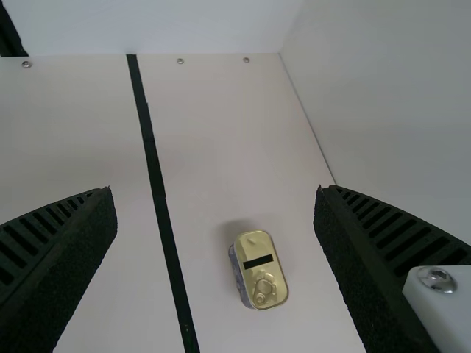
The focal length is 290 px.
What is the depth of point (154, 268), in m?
0.393
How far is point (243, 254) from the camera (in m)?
0.387
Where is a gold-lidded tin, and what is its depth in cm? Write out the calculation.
Location: (260, 271)
Endpoints: (244, 233), (269, 308)
Apparent span = √((269 − 244)² + (308 − 233)²) = 79 px
Actual span ≈ 10.0 cm
Distance from the camera = focal length × actual span / apparent span = 290 × 10.0 / 79 = 36.7 cm
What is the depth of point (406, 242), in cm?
7.7
